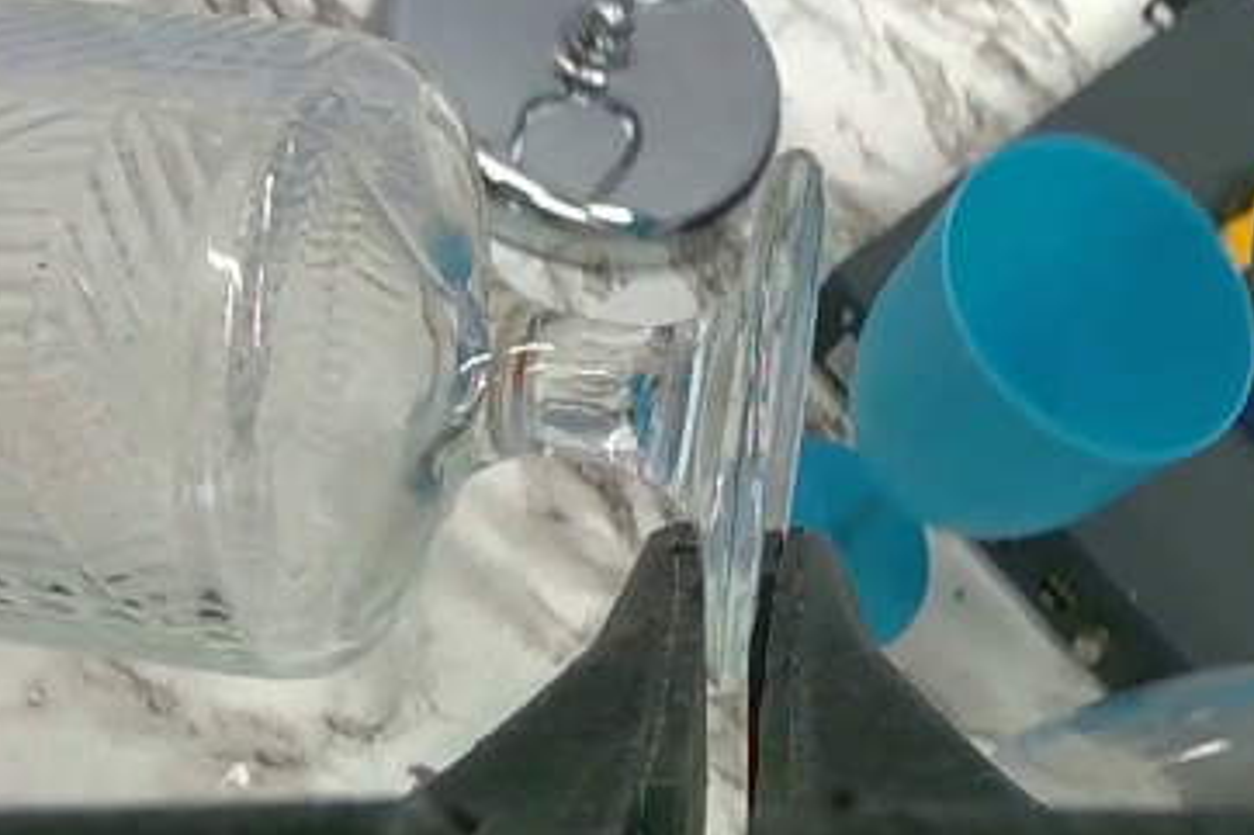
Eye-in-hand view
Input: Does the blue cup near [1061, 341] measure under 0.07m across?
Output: no
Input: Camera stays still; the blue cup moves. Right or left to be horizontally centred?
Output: left
